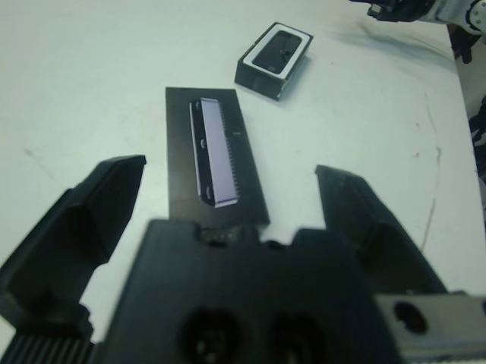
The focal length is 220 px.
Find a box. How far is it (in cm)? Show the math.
Position in the image: (266, 68)
Edges: (250, 47), (294, 69)
Apparent size = √((294 - 250)² + (69 - 47)²) = 49 px
Actual size ≈ 4.8 cm
Depth = focal length × actual size / apparent size = 220 × 4.8 / 49 = 21.6 cm
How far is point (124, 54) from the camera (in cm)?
21.5
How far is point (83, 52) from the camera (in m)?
0.21
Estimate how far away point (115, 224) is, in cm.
8.7
